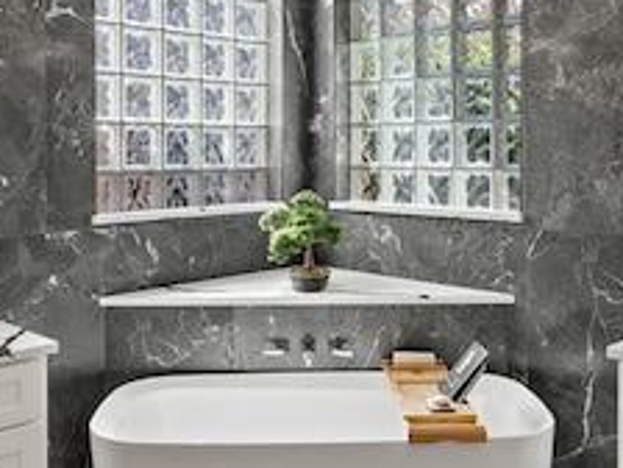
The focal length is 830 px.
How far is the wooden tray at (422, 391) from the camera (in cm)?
245.7
